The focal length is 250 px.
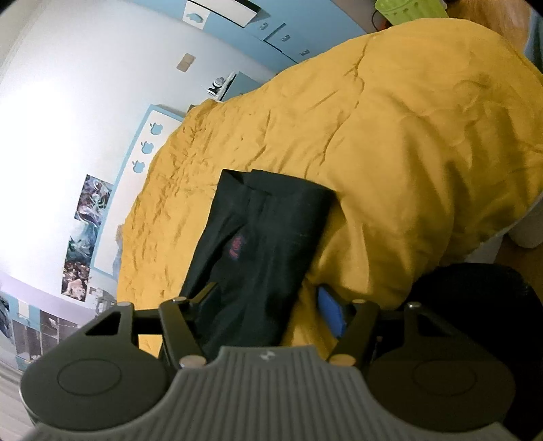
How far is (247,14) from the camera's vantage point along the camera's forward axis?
1191 millimetres

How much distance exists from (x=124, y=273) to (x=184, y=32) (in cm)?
196.5

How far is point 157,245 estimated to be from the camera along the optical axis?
116.6cm

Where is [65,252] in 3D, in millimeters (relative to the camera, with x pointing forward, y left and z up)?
(1803, 1888, -215)

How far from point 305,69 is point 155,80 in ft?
6.252

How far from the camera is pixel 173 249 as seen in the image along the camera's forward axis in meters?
0.700

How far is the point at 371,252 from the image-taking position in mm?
128

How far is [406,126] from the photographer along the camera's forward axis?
13.5 centimetres

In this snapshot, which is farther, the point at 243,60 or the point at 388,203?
the point at 243,60

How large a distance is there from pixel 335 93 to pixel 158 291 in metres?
0.761

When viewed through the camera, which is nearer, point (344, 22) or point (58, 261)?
point (344, 22)

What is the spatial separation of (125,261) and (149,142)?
0.948 meters

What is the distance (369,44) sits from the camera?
22.1 centimetres

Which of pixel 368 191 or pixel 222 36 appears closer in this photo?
pixel 368 191

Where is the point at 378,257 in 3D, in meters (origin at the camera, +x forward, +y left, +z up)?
(0.129, -0.059, -0.015)

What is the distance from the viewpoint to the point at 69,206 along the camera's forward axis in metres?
1.709

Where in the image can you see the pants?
(258,237)

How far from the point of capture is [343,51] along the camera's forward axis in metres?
0.269
